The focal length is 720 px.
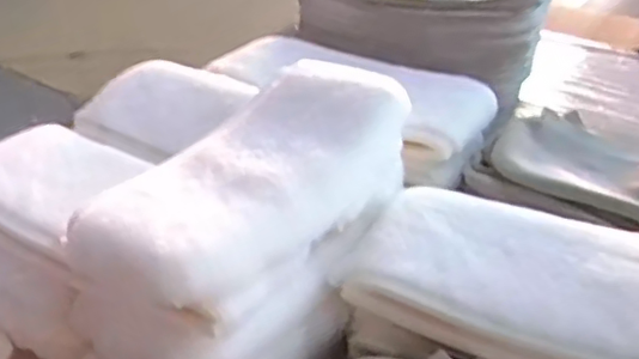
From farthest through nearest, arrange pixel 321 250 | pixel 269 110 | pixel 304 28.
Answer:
pixel 304 28 → pixel 269 110 → pixel 321 250

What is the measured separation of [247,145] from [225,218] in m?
0.154

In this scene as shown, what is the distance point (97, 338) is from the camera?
836mm

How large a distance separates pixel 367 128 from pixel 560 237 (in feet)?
0.849

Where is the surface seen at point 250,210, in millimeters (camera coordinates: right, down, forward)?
(-75, 33, 778)

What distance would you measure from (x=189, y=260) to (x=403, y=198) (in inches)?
12.41

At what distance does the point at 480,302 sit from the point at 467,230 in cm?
10.5

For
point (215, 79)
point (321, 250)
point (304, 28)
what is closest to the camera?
point (321, 250)

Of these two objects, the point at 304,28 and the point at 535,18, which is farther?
the point at 304,28

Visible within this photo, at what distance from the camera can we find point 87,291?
0.808 meters

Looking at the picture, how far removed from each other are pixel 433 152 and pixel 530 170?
13.9 cm

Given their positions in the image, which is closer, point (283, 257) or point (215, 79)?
point (283, 257)

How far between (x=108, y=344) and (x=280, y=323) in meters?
0.209

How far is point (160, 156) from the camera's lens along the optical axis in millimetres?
966

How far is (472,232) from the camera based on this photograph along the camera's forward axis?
867 mm

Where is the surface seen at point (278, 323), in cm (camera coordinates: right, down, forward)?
(-4.6, 16.0, 80.0)

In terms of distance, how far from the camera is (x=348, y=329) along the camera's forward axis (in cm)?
89.4

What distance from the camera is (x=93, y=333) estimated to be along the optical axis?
0.839 metres

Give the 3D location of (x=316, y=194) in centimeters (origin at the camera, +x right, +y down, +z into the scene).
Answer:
(-0.4, 1.6, 79.4)

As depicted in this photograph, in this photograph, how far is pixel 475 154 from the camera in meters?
1.092

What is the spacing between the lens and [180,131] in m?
0.992

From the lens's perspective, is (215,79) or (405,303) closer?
(405,303)

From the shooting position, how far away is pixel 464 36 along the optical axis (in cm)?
131.2
